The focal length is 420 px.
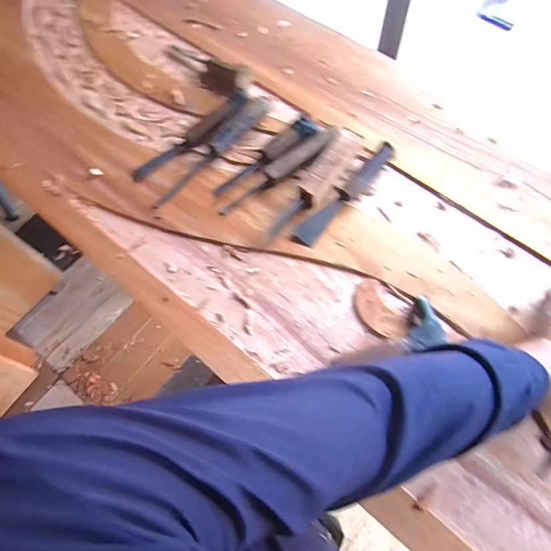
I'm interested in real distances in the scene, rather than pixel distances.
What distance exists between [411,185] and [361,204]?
3.34 inches

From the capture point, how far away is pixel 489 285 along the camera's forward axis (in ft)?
1.853

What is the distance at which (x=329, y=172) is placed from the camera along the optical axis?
61.2 centimetres

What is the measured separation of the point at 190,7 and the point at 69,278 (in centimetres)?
112.8

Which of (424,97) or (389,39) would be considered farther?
(389,39)

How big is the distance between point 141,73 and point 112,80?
53 mm

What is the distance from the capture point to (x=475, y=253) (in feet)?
1.900

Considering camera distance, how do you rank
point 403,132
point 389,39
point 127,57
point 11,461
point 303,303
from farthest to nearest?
point 389,39, point 127,57, point 403,132, point 303,303, point 11,461

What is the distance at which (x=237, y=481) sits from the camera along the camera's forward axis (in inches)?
7.47

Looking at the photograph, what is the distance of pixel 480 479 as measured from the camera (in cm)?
47.2

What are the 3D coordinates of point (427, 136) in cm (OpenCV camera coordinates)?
(23.7, -21.6, 65.0)

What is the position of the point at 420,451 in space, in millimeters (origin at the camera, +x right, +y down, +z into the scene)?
(107, 130, 309)

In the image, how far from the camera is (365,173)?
2.017ft

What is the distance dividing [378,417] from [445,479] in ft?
0.829

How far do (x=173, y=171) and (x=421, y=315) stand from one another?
1.386 ft

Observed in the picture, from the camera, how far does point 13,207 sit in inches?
65.93

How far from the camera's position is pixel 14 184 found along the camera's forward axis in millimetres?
661

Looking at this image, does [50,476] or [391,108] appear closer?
[50,476]

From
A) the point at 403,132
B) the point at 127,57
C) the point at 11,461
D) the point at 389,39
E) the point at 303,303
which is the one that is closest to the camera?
the point at 11,461

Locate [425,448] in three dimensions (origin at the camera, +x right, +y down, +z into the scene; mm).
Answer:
(112, 130, 314)

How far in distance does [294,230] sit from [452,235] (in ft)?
0.735

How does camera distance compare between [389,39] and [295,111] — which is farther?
[389,39]

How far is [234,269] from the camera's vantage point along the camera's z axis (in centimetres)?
58.9
